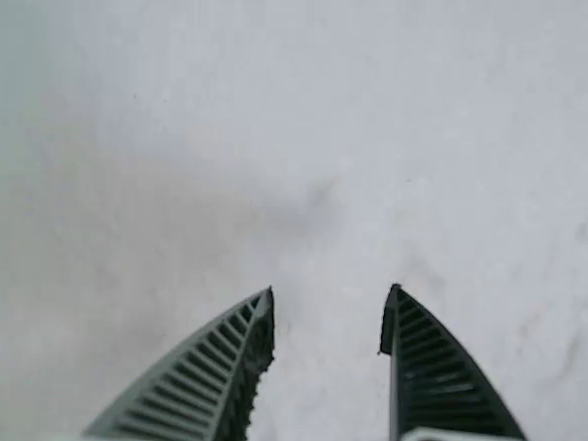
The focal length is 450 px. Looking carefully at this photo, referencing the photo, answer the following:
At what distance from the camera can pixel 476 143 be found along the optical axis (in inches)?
6.92

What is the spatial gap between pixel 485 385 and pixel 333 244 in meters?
0.09

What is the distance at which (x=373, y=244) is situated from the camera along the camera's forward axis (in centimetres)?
16.8

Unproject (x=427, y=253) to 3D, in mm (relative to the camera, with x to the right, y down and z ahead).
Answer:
(50, 12, 169)

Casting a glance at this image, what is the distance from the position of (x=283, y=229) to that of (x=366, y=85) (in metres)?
0.06

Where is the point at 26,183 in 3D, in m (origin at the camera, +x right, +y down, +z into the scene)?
(-0.095, -0.013, 0.163)

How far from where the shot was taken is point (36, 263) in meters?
0.16

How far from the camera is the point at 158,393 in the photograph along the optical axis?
0.291 ft

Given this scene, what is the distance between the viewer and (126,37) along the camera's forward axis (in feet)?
0.56

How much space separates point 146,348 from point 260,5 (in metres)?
0.13

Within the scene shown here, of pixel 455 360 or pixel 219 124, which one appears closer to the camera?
pixel 455 360

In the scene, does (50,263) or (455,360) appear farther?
(50,263)

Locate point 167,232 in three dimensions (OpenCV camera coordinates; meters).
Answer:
(-0.046, 0.004, 0.164)

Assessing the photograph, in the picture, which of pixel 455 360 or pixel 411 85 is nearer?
pixel 455 360

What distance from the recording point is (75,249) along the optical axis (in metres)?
0.16

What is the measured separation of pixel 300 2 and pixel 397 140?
6.5 cm

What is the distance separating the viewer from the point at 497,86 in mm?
179

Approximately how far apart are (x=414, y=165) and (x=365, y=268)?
0.04 m

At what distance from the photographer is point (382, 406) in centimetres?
16.1

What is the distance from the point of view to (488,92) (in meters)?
0.18

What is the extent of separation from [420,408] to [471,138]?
0.397ft
